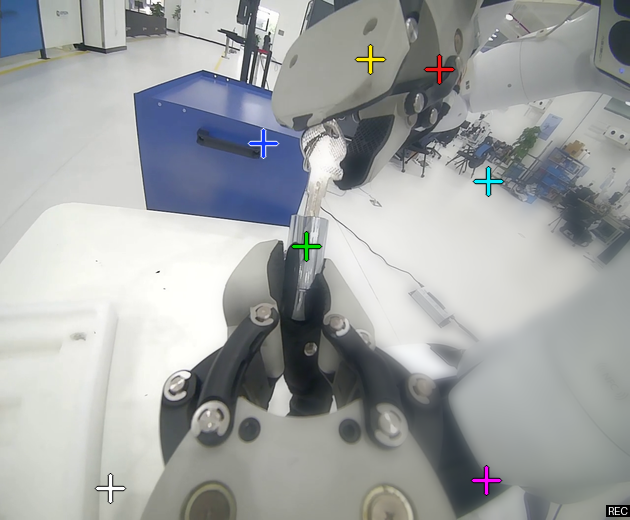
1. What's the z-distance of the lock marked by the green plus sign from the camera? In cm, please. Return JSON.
{"value_cm": 11.1}
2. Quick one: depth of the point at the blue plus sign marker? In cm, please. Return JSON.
{"value_cm": 54.2}
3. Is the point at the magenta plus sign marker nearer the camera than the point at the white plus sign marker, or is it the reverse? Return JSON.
{"value": "point at the white plus sign marker"}
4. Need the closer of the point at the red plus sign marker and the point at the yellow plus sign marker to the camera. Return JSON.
{"value": "point at the yellow plus sign marker"}
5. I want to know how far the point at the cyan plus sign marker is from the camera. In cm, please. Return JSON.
{"value_cm": 592.1}
